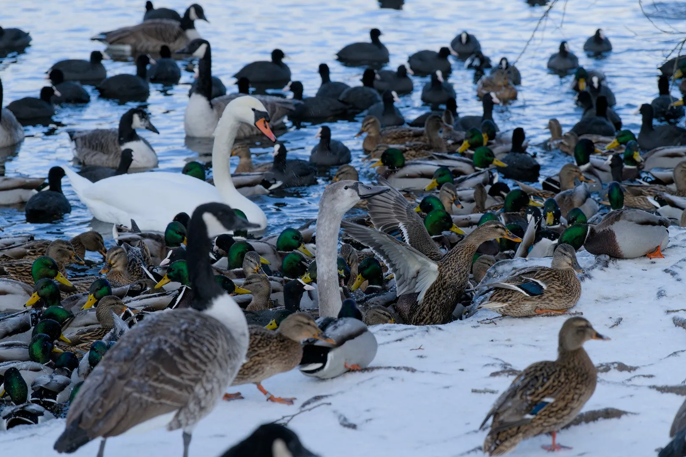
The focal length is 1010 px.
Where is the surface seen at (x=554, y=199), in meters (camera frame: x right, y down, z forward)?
(2.50, -0.35, 11.91)

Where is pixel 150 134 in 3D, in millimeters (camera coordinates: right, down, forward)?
(-3239, -1591, 16944)

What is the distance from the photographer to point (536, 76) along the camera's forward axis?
65.2 ft

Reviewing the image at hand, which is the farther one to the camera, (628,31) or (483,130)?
(628,31)

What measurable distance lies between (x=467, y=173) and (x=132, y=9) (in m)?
14.6

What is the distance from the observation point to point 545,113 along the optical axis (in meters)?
17.6

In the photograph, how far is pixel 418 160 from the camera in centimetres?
1381

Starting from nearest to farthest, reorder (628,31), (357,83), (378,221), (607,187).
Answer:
(378,221) < (607,187) < (357,83) < (628,31)

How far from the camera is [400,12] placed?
25.2 meters

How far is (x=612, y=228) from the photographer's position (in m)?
7.89

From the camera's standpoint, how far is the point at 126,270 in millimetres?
10288

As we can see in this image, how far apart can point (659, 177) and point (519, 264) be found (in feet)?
18.3

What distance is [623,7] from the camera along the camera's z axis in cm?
2500

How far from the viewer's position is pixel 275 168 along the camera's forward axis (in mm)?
13889

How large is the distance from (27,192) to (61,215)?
34.4 inches

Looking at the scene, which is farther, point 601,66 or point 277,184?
point 601,66

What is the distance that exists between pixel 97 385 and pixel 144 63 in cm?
1575

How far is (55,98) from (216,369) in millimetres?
14538

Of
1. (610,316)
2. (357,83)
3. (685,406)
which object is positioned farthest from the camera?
(357,83)

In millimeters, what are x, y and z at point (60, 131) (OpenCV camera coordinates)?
(-4740, -1635, 16876)

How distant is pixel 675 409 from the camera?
5.23 meters

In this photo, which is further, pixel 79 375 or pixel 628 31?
pixel 628 31

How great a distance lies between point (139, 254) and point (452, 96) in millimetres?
8833
